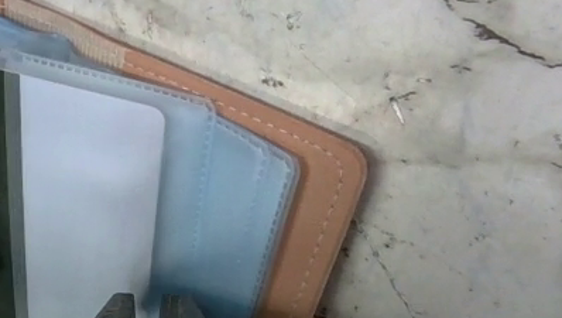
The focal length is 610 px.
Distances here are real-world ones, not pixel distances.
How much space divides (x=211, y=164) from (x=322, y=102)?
0.028 meters

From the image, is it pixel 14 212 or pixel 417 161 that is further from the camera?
pixel 14 212

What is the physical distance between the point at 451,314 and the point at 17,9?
0.125 metres

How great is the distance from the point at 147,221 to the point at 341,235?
46mm

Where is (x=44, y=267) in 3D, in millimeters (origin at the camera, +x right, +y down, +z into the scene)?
(-63, 29, 154)

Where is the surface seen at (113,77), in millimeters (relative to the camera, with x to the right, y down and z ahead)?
(-38, -19, 138)

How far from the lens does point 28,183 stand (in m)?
0.147

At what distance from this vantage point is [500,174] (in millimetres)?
107

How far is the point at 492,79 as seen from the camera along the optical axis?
104mm

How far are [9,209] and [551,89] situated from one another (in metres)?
0.123

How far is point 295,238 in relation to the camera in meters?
0.127

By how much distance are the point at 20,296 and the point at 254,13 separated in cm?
10.1

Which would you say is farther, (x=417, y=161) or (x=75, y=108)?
(x=75, y=108)

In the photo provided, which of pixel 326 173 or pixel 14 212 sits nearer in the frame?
pixel 326 173

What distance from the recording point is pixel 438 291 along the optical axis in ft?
0.386

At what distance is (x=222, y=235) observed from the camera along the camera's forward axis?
0.442ft

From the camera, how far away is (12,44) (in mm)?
152

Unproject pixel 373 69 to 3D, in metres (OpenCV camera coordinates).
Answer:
(0.015, -0.015, 0.113)

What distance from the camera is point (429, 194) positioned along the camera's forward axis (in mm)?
114

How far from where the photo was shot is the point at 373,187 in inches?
4.68

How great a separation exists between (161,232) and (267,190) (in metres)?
0.030
